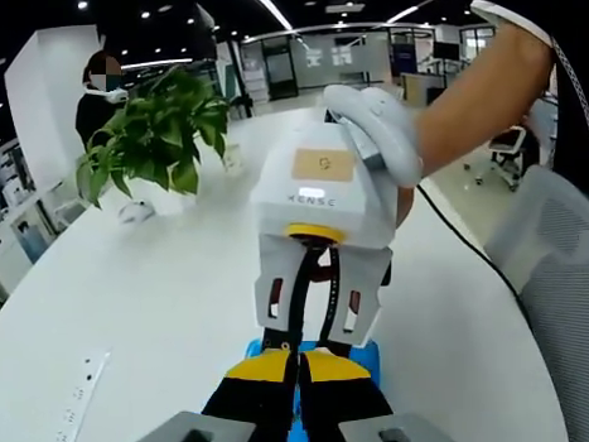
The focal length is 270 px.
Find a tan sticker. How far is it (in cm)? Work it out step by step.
Location: (324, 166)
Opposite edges: (294, 163), (353, 166)
Span in pixels = √((353 − 294)² + (166 − 163)²) = 59 px
True span ≈ 2.5 cm
Distance from the camera = focal length × true span / span in pixels = 270 × 2.5 / 59 = 11.4 cm
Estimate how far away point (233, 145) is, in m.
0.720
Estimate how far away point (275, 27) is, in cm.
473.7
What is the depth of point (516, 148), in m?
1.480
